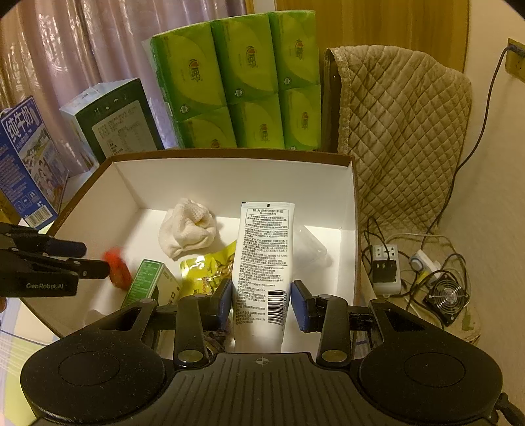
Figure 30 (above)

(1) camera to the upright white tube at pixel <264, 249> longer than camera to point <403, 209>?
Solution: no
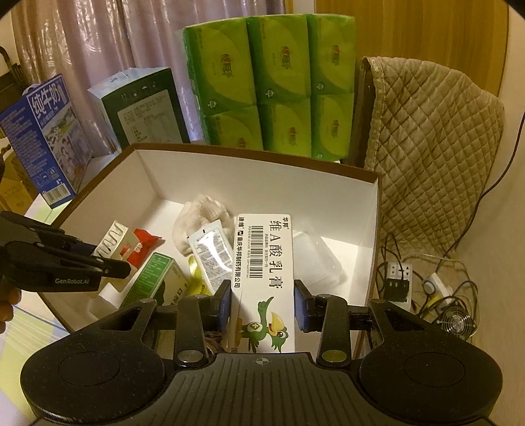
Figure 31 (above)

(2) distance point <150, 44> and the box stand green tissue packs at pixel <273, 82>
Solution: approximately 116.5 cm
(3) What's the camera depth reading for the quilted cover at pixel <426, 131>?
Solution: approximately 40.6 cm
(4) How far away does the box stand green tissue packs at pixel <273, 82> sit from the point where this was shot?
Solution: approximately 31.1 cm
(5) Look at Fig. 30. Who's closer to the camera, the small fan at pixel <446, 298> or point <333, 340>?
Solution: point <333, 340>
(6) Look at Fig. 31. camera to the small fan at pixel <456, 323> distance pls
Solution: approximately 46.2 cm
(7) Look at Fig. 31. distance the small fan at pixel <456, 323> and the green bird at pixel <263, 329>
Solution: approximately 66.1 cm
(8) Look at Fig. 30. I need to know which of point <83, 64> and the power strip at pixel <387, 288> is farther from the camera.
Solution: point <83, 64>
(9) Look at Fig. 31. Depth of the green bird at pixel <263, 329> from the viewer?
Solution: approximately 10.7 cm
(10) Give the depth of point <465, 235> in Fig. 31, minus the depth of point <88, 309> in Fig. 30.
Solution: 31.0 cm
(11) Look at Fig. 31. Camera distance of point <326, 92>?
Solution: approximately 33.5 cm
